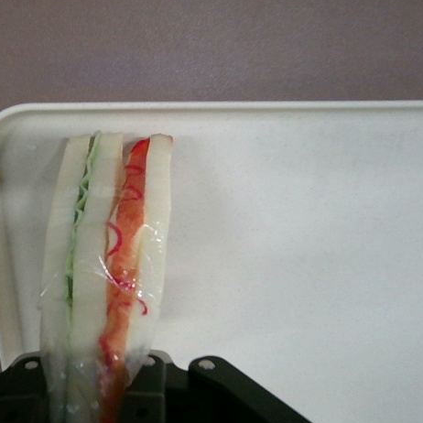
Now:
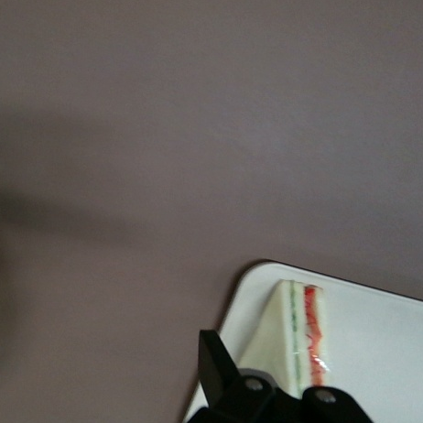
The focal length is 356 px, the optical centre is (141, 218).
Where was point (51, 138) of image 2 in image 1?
out of view
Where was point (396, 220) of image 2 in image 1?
out of view
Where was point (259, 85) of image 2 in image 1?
out of view
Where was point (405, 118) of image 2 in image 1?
out of view
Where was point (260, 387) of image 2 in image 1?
on the gripper
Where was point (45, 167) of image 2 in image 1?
out of view
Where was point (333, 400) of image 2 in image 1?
on the gripper
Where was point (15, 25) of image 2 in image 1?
out of view
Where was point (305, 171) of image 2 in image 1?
out of view
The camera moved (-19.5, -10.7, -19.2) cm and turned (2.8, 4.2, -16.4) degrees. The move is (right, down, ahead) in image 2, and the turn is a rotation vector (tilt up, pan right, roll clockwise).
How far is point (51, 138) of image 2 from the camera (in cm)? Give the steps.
Same point in image 1: out of view, so can't triangulate
Estimated depth: about 32.8 cm
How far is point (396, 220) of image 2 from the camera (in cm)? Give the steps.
Same point in image 1: out of view, so can't triangulate
Estimated depth: about 36.8 cm
